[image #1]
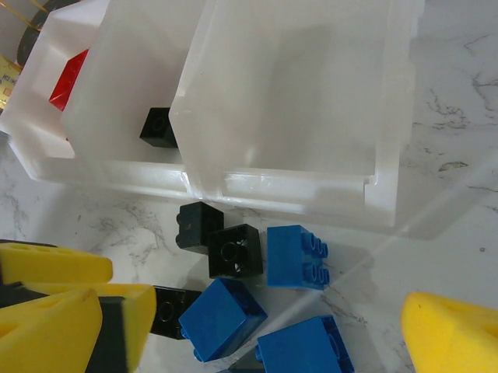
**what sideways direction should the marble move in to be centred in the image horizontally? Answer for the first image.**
left

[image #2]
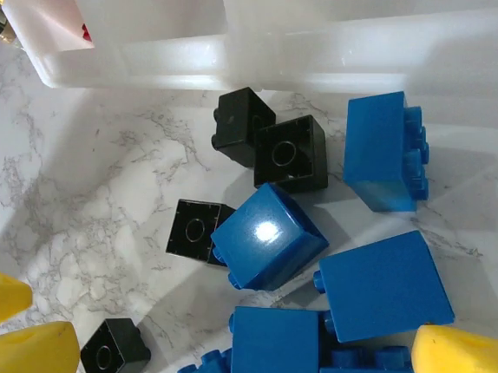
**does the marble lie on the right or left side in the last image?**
left

